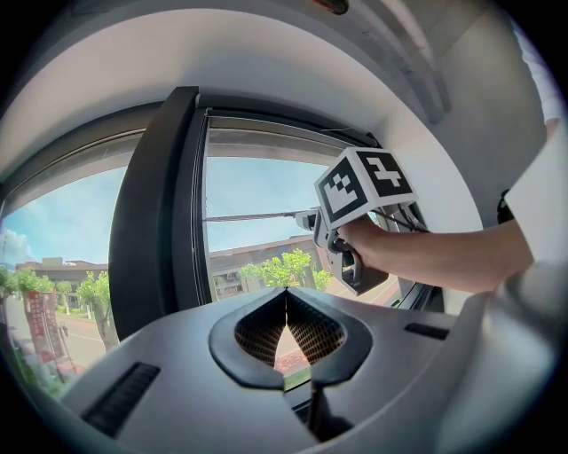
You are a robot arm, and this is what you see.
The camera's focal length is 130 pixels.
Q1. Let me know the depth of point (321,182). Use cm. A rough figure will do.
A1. Around 16 centimeters

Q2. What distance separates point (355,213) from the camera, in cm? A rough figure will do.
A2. Around 12 centimeters

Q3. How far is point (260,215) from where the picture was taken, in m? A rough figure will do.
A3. Around 0.45 meters

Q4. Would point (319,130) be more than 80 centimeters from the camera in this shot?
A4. No

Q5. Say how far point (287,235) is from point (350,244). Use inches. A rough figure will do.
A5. Around 13 inches

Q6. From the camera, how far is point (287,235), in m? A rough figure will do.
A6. Around 0.47 meters

